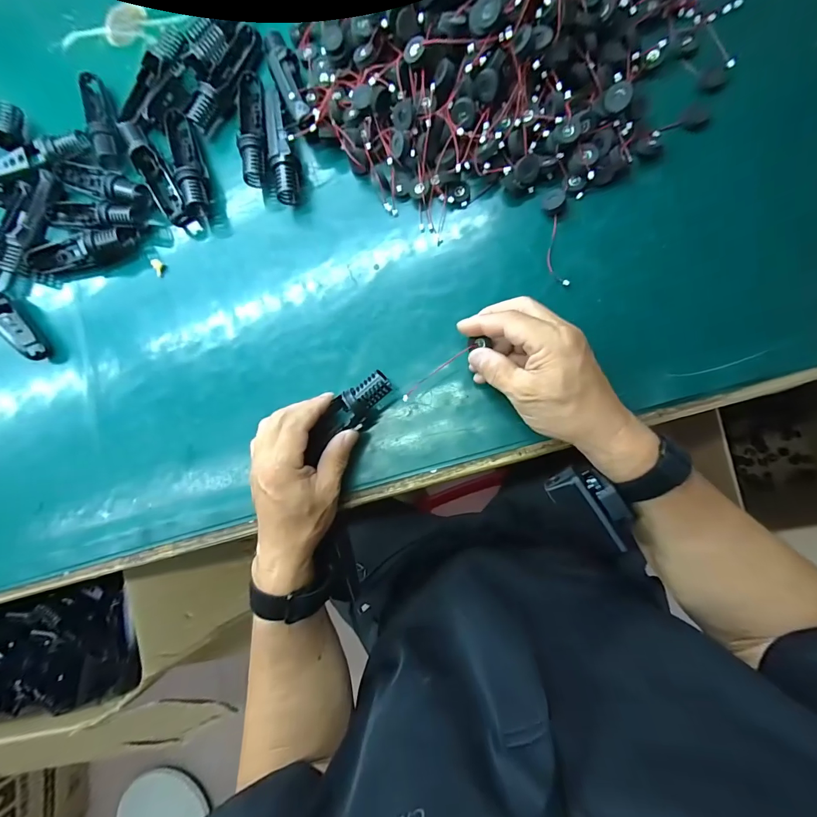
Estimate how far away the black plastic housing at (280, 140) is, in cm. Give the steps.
Edge pixels: (268, 87), (293, 206)
Actual size ≈ 12.4 cm
Size in pixels = √((293 − 268)² + (206 − 87)²) = 122 px
Focal length ≈ 380 px
Distance from the camera = focal length × actual size / size in pixels = 380 × 12.4 / 122 = 38.6 cm
